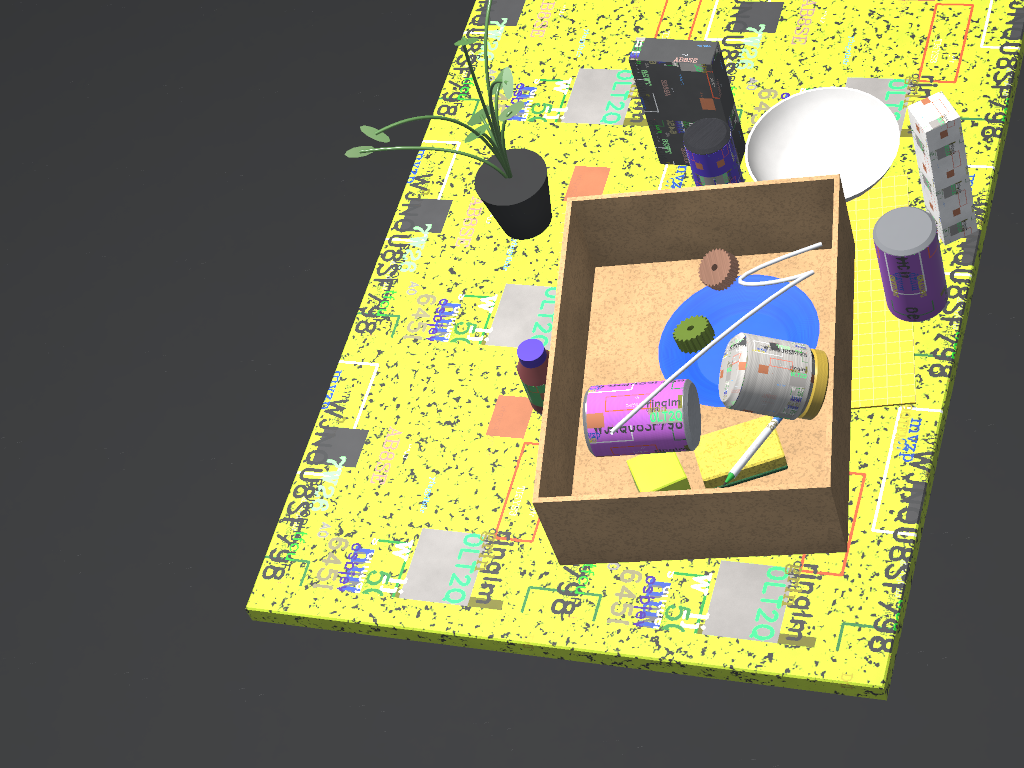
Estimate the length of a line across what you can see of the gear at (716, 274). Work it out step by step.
Actual span ≈ 4.2 cm
Edges: (710, 287), (727, 252)
Span in the image = √((727 - 710)² + (287 - 252)²) = 39 px
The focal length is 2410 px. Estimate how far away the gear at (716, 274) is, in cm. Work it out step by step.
Distance = focal length · actual span / span in the image = 2410 · 4.2 / 39 = 259.5 cm
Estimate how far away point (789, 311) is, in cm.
259.2
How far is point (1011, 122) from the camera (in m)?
3.869
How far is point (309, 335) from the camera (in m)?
3.977
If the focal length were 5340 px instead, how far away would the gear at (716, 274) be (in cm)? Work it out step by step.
Distance = focal length · actual span / span in the image = 5340 · 4.2 / 39 = 575.1 cm
